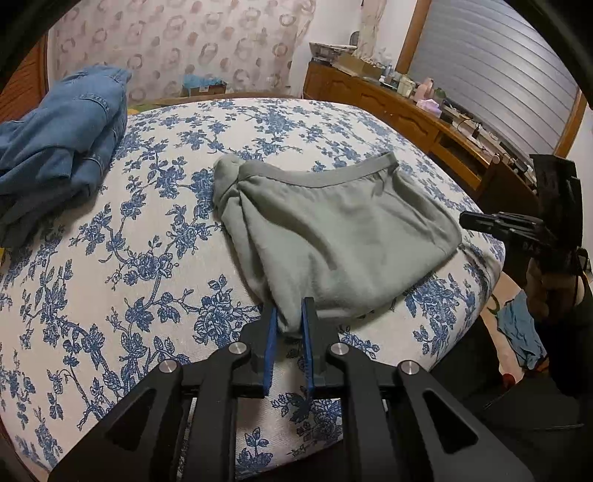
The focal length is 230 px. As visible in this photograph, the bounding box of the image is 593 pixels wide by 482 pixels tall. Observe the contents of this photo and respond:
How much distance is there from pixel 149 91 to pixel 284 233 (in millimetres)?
2111

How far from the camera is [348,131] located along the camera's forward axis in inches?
13.78

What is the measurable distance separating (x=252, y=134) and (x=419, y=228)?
0.759ft

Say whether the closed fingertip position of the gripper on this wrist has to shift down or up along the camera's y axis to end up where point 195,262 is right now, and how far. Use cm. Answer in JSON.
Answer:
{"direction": "up", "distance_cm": 2.6}

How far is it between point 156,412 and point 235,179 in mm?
160

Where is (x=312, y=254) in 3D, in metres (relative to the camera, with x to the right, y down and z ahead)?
(0.014, 0.003, 0.147)

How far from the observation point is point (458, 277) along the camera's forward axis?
0.620 feet

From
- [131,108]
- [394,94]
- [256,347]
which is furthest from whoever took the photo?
[394,94]

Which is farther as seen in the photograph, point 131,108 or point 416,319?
point 131,108

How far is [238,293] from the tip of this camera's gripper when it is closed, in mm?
34

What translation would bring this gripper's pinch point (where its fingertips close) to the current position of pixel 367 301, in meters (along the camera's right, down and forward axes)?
(0.049, -0.002, 0.005)

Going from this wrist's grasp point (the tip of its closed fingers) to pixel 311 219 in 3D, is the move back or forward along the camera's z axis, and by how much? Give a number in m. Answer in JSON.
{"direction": "forward", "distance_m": 0.028}

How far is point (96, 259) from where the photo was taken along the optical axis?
0.13 m

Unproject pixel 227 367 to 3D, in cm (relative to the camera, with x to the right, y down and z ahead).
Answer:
(-2.1, 3.9, 6.7)

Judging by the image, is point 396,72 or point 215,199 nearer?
point 215,199

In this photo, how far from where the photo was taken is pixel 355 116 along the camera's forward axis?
42.2 centimetres

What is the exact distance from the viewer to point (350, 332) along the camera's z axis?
0.450 ft

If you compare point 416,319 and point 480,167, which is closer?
point 416,319

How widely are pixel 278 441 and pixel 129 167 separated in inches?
10.87

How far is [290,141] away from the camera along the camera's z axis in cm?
27.6

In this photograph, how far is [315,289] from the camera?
13.3 centimetres

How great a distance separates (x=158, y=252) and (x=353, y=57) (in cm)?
214.0

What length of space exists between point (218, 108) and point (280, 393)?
0.40 metres

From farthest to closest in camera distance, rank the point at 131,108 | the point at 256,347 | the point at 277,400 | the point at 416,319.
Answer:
the point at 131,108
the point at 416,319
the point at 277,400
the point at 256,347

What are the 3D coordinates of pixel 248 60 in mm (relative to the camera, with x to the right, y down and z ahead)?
(-369, -1673, 1500)

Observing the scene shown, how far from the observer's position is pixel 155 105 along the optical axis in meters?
0.93

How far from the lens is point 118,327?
0.346ft
